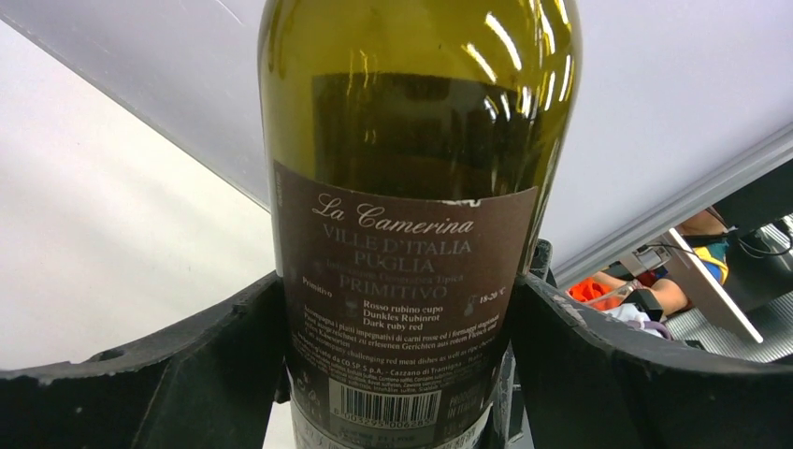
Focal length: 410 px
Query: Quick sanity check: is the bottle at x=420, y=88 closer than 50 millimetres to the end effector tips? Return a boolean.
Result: False
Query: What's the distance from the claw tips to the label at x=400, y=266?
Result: 6.9 centimetres.
